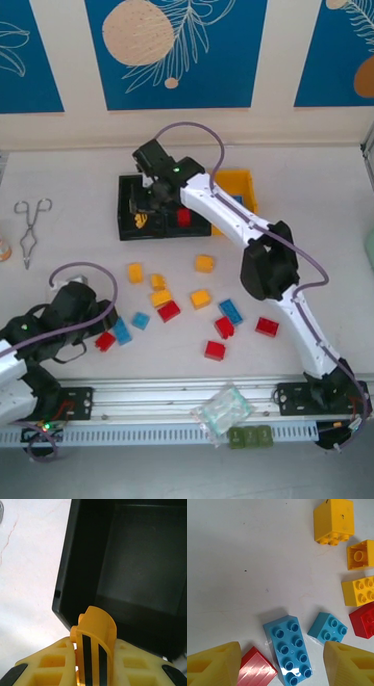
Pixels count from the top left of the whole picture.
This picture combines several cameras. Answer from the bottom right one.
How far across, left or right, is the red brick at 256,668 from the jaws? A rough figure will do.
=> I'd say 1 in left.
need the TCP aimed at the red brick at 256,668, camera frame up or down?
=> The gripper should go down.
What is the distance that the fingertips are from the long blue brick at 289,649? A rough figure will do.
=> roughly 2 in
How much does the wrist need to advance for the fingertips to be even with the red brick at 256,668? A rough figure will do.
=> Roughly 1 in ahead of the tips.
